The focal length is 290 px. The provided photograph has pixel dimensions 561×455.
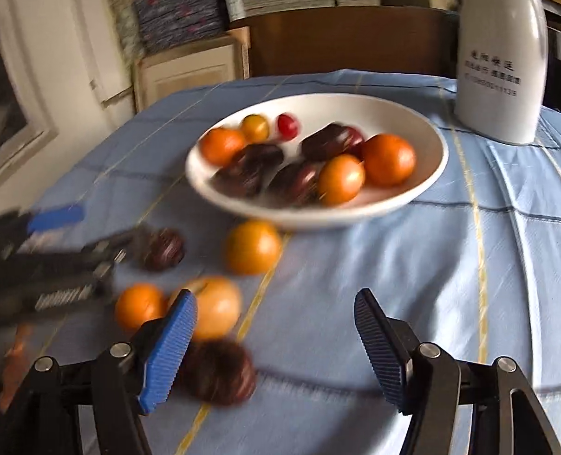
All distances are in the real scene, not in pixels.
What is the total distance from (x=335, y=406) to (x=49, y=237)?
372 millimetres

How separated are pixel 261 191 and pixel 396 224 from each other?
0.119m

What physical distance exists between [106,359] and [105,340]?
14.3 centimetres

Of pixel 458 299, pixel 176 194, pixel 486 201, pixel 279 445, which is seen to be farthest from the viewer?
pixel 176 194

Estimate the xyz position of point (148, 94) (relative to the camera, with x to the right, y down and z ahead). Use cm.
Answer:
(-67.5, -67.8, 124.1)

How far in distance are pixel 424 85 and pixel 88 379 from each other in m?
0.590

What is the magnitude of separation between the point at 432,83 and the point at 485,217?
37.8 centimetres

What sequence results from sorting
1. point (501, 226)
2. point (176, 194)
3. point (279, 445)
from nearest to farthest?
point (279, 445), point (501, 226), point (176, 194)

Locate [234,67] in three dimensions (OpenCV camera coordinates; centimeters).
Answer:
(-19.4, -68.2, 106.9)

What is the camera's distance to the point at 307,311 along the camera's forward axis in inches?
6.89

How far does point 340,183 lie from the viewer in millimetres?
209

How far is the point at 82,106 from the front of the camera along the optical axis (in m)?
1.043

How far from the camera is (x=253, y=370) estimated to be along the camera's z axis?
137 millimetres

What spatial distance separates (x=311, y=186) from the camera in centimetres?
21.5

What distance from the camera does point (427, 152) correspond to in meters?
0.245

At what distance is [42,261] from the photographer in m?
0.108

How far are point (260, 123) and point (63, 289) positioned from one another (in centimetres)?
26.3

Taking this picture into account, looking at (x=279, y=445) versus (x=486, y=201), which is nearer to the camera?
(x=279, y=445)

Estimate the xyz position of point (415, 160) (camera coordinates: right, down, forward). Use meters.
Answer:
(0.133, -0.065, 0.253)

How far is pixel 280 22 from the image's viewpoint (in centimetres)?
94.6

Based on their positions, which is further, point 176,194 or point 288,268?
point 176,194

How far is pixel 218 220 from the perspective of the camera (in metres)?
0.252
